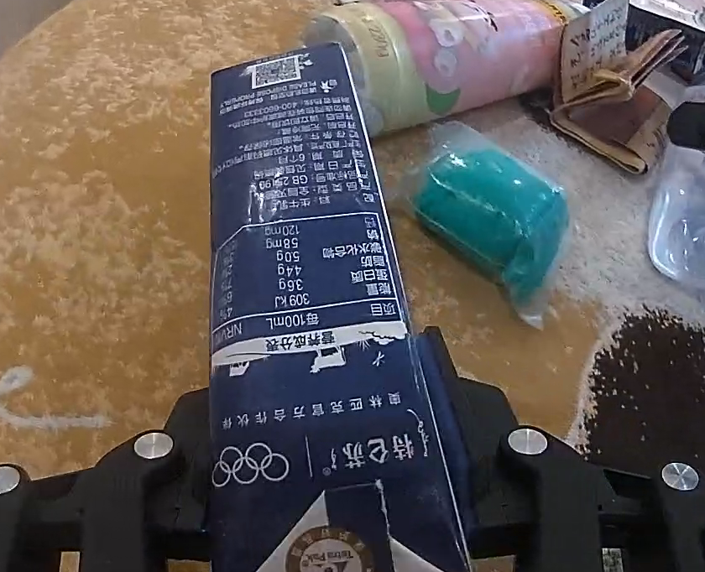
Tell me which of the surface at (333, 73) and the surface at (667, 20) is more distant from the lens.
the surface at (667, 20)
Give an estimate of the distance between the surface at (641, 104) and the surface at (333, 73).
19.2 cm
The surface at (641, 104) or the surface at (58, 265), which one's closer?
the surface at (58, 265)
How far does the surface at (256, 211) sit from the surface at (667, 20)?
30.5 cm
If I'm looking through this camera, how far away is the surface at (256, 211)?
10.4 cm
